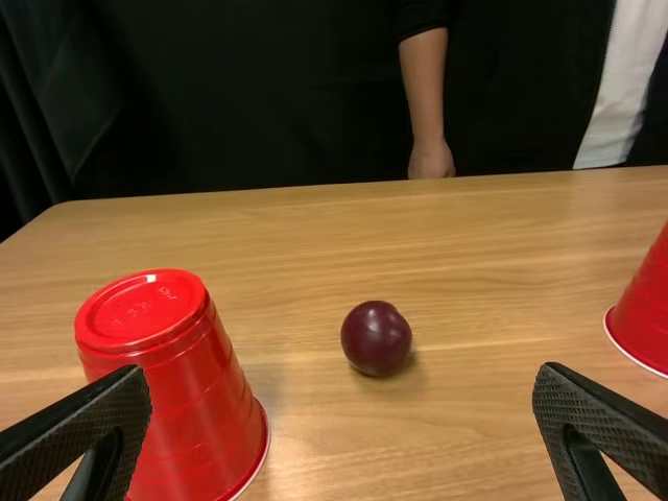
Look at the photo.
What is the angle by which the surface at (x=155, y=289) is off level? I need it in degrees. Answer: 6
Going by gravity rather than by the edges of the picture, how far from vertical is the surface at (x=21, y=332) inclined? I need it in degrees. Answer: 90
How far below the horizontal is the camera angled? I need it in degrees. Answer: 31
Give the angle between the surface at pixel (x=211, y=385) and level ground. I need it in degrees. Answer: 83
